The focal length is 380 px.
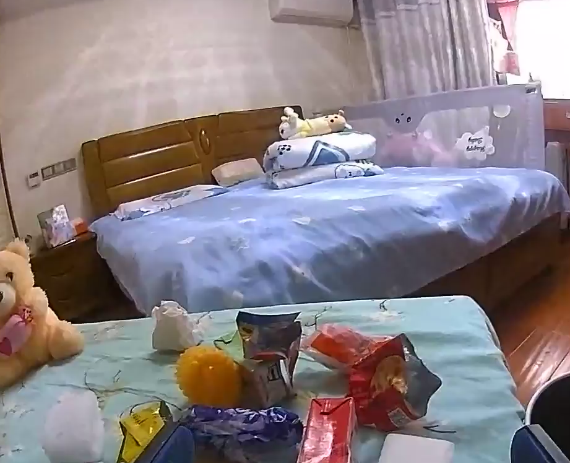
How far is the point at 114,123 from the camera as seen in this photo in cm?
231.7

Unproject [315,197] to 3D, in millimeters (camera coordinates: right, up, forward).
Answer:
(99, 115, 1276)

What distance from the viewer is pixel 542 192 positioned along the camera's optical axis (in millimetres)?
1300

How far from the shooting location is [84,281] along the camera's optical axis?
6.551 ft

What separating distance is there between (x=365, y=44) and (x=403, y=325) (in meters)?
3.330

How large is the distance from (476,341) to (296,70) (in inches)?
120.44

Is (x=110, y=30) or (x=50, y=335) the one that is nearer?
(x=50, y=335)

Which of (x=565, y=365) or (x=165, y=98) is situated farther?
(x=165, y=98)

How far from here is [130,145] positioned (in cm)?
235.1

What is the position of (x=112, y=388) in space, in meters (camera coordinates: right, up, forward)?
(-0.216, -0.174, 0.400)

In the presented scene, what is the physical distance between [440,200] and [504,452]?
0.877 metres

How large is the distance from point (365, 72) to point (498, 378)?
341.0 centimetres

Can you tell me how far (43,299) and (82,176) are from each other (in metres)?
2.004

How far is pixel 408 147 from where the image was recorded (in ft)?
7.409

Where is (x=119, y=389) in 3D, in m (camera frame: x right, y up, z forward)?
(-0.202, -0.172, 0.393)

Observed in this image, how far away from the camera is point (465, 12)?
7.359ft

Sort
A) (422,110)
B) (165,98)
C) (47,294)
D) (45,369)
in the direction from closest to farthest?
(45,369), (47,294), (422,110), (165,98)

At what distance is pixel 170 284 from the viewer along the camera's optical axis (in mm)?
678

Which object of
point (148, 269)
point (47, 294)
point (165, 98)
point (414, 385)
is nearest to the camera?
point (414, 385)

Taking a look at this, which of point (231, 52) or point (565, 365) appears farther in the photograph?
point (231, 52)

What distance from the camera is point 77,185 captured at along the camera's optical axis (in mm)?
2210

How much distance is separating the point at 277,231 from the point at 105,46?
92.38 inches

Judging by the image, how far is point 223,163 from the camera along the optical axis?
268.2 cm
